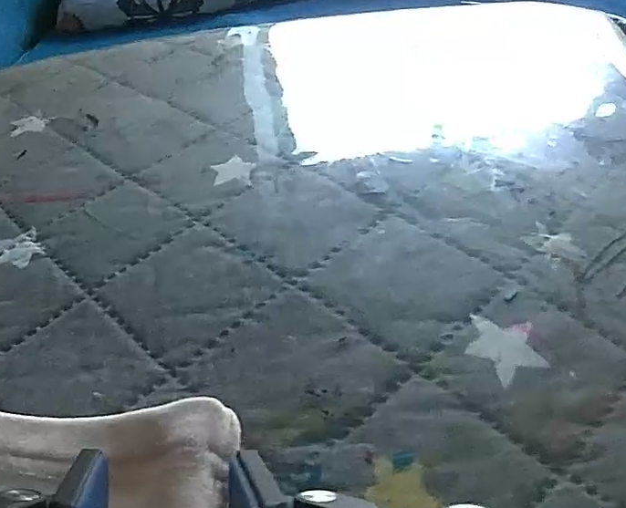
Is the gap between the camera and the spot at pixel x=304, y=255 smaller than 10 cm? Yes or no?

No

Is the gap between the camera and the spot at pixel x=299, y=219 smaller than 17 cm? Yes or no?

No

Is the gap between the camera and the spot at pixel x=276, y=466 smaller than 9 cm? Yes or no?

No

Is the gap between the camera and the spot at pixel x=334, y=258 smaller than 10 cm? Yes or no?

No

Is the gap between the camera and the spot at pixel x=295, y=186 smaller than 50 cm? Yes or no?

Yes

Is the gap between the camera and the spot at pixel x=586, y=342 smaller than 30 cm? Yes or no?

Yes

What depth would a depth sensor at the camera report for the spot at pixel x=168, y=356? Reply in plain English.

The depth is 21.4 cm.

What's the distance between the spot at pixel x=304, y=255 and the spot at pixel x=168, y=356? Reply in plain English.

About 6.3 cm apart.

